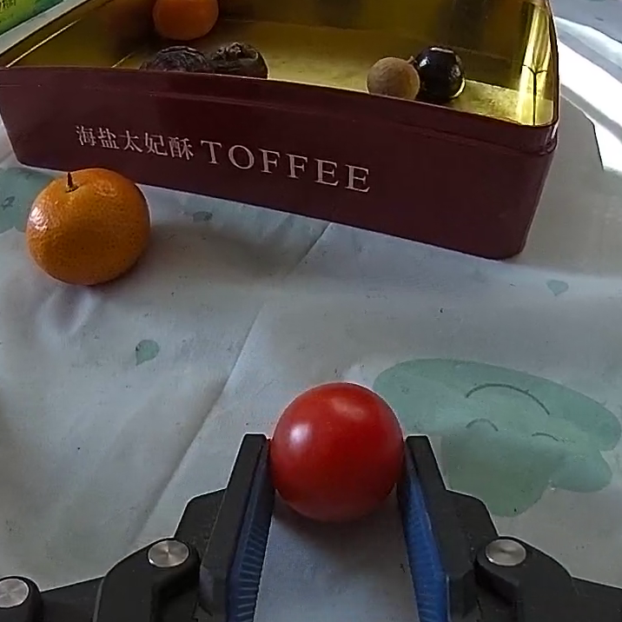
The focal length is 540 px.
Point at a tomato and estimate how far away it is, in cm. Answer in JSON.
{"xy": [339, 440], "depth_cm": 10.3}
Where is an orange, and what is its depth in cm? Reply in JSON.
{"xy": [88, 225], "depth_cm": 14.8}
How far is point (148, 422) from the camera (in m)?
0.14
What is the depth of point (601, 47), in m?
0.32
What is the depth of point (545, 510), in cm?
12.1
